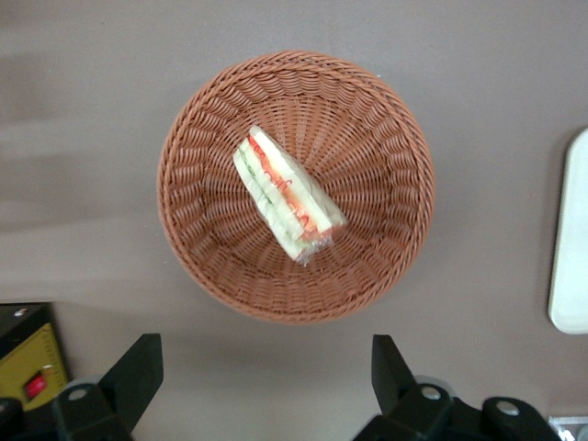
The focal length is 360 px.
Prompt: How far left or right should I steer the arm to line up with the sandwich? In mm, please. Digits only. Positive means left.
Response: -5

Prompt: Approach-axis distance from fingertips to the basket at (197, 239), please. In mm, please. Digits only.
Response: 256

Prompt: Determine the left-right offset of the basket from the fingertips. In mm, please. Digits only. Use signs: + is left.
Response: 101

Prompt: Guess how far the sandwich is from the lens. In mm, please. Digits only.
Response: 325

